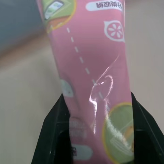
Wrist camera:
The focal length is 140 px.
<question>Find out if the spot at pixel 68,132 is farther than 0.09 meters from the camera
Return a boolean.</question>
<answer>False</answer>
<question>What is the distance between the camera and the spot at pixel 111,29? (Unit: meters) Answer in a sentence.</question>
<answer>In camera coordinates, the spot at pixel 111,29 has a depth of 0.062 meters.</answer>
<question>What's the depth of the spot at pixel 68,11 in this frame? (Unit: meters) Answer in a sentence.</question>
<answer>Relative to the camera, the spot at pixel 68,11 sits at a depth of 0.063 meters.</answer>
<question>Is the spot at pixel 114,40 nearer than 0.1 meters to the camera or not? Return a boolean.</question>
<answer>True</answer>
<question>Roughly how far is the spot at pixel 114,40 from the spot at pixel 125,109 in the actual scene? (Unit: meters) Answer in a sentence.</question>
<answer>The spot at pixel 114,40 and the spot at pixel 125,109 sit about 0.032 meters from each other.</answer>
